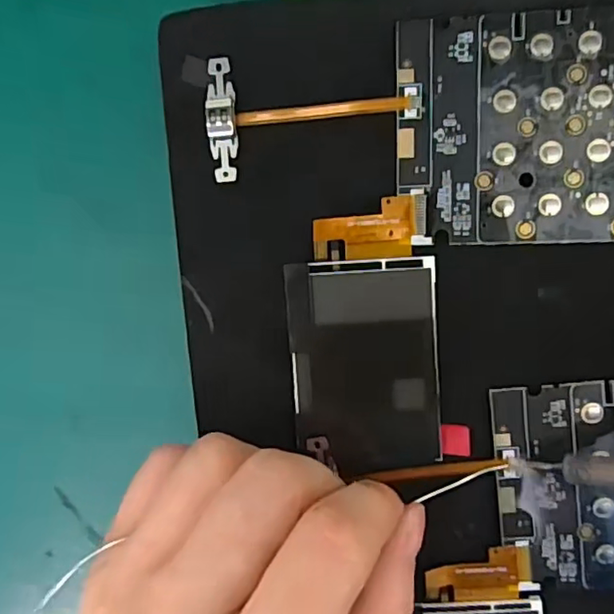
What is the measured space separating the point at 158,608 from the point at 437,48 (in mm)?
157

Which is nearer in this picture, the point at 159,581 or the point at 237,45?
the point at 159,581

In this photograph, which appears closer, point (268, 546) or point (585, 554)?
point (268, 546)

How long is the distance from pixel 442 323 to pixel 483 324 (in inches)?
0.47

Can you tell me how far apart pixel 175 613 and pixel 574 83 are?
0.16 meters

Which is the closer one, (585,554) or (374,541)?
(374,541)

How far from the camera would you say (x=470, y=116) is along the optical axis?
0.16 meters

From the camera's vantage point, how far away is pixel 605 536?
0.547 feet

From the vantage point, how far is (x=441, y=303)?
0.17 m

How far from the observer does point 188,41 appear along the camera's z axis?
16.9 cm

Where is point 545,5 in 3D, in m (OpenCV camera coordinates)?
(0.065, -0.082, 0.154)

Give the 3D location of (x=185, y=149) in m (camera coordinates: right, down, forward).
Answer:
(-0.036, -0.047, 0.170)

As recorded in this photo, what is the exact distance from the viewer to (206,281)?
0.568ft

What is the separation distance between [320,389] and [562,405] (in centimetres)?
7.0

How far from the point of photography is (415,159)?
0.528 feet

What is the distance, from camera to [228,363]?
0.17m

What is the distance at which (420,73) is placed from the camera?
0.521 feet

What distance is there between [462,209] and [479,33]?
48 mm

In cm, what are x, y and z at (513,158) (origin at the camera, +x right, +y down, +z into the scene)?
(5.7, -4.1, 15.8)

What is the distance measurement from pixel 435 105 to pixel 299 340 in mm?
77

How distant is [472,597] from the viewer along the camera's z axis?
173mm
